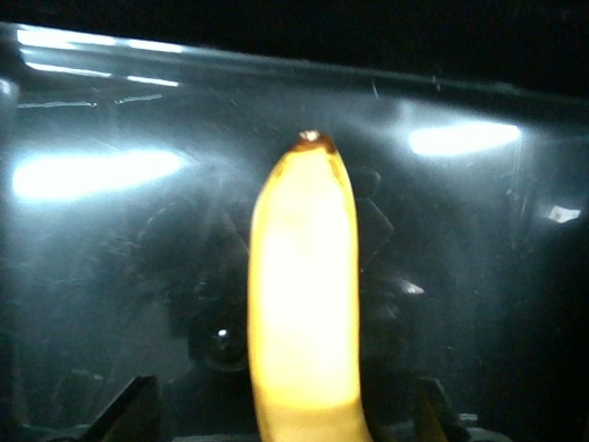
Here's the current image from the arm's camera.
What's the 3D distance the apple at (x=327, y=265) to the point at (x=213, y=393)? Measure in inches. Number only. no apple in view
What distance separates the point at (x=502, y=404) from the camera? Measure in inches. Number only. 6.7
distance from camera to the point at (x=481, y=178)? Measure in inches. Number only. 6.4
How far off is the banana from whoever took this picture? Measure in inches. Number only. 5.2
